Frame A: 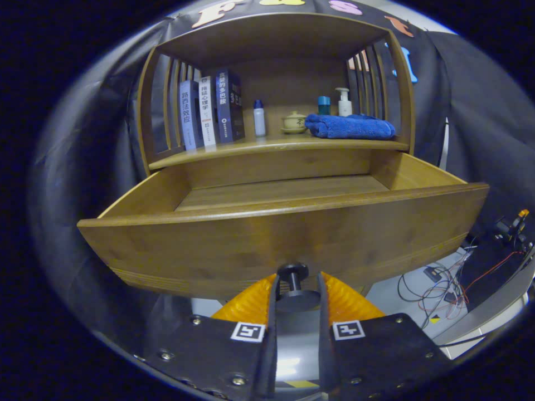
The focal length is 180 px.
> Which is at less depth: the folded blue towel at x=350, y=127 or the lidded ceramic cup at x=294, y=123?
Between the folded blue towel at x=350, y=127 and the lidded ceramic cup at x=294, y=123, the one that comes first in depth is the folded blue towel.
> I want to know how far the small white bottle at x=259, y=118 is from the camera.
In camera coordinates, the small white bottle at x=259, y=118 has a depth of 506 mm.
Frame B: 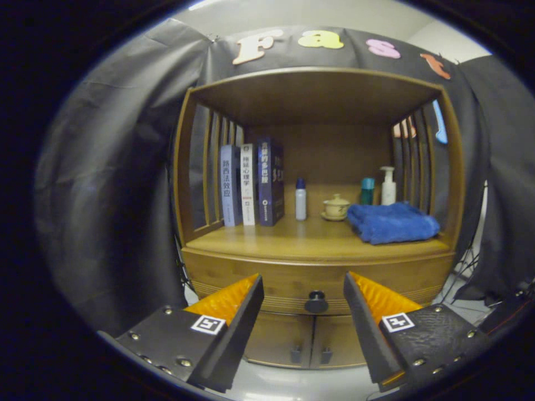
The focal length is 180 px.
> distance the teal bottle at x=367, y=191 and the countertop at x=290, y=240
The distance of the teal bottle at x=367, y=191 from the countertop at x=290, y=240 is about 308 mm.
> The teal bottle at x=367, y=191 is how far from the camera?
In camera coordinates, the teal bottle at x=367, y=191 has a depth of 486 mm.
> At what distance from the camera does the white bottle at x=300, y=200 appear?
The estimated depth of the white bottle at x=300, y=200 from the camera is 530 mm.
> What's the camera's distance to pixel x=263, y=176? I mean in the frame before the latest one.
From where the picture was taken, pixel x=263, y=176 is about 447 mm away.
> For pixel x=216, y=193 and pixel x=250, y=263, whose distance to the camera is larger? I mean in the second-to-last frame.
Of pixel x=216, y=193 and pixel x=250, y=263, the camera is farther from pixel x=216, y=193.
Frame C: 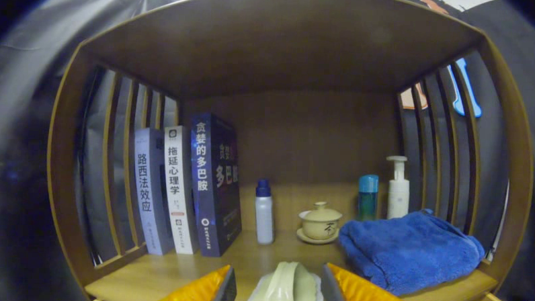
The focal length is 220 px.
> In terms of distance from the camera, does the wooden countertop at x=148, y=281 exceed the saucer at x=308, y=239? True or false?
false
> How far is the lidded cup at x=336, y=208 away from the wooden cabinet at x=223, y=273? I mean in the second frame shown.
From the lidded cup at x=336, y=208 to the wooden cabinet at x=223, y=273 it is 353 mm.
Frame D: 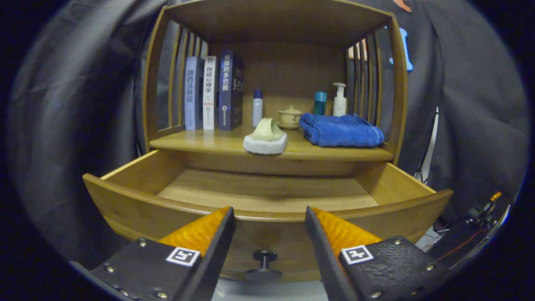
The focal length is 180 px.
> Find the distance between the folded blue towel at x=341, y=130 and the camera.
From the lens, the folded blue towel at x=341, y=130 is about 352 mm away.
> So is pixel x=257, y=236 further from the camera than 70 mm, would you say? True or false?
true
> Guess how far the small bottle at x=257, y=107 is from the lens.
The distance from the camera to the small bottle at x=257, y=107 comes out to 550 mm.
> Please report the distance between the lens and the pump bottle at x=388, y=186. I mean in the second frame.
In camera coordinates, the pump bottle at x=388, y=186 has a depth of 469 mm.
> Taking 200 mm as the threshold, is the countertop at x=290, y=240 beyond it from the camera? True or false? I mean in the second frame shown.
true
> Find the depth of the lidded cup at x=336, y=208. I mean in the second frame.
Relative to the camera, the lidded cup at x=336, y=208 sits at a depth of 485 mm.
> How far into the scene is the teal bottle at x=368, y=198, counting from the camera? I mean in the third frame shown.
The range from the camera to the teal bottle at x=368, y=198 is 386 mm.
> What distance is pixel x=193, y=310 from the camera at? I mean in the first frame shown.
Pixel x=193, y=310 has a depth from the camera of 552 mm.
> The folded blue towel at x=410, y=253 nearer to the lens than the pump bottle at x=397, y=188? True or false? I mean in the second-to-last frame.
true
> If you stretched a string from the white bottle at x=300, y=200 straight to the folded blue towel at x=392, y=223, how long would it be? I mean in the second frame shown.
The distance from the white bottle at x=300, y=200 to the folded blue towel at x=392, y=223 is 287 mm.
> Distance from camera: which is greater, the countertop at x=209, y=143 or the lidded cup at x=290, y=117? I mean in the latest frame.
Comparing how far the countertop at x=209, y=143 and the lidded cup at x=290, y=117 are from the camera, the farther is the lidded cup.
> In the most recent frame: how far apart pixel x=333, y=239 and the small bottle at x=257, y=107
The estimated distance from the small bottle at x=257, y=107 to pixel x=333, y=239 is 513 mm.
